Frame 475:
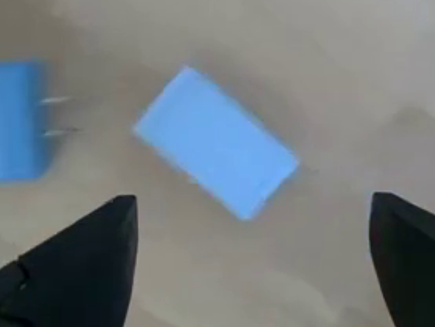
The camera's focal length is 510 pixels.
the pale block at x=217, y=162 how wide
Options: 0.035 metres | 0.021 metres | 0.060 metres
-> 0.035 metres
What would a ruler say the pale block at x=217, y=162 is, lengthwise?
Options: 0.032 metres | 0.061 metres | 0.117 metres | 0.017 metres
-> 0.061 metres
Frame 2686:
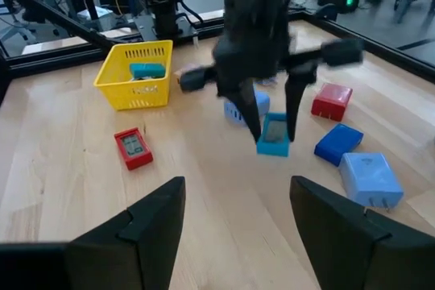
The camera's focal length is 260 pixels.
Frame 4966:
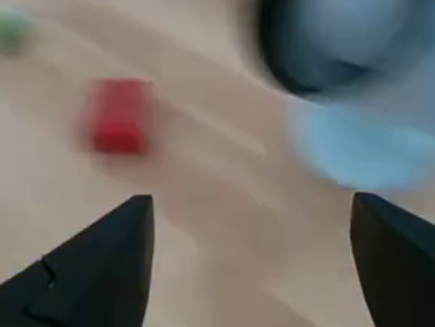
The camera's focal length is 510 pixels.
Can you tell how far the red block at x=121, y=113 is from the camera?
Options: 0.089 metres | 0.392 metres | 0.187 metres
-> 0.392 metres
